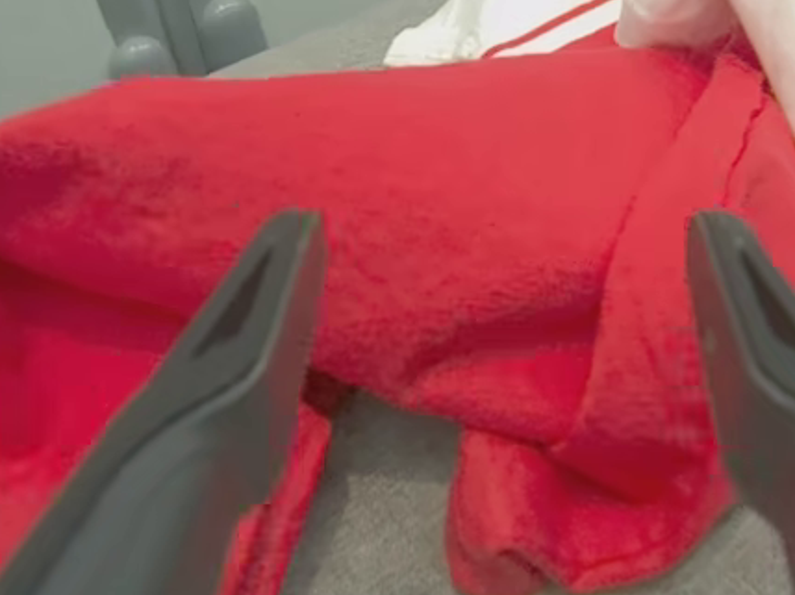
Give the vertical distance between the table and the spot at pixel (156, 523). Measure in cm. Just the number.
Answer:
9.9
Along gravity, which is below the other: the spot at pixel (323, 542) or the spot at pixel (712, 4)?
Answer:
spot at pixel (323, 542)
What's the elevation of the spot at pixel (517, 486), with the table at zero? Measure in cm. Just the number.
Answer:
1.8
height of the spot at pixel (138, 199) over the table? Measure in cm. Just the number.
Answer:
6.8
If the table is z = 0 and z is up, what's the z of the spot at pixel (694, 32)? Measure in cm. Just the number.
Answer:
4.2
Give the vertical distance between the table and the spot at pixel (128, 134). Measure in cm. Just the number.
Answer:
7.7
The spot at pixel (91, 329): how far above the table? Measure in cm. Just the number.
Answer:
3.9
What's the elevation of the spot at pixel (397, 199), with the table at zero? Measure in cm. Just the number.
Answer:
6.1
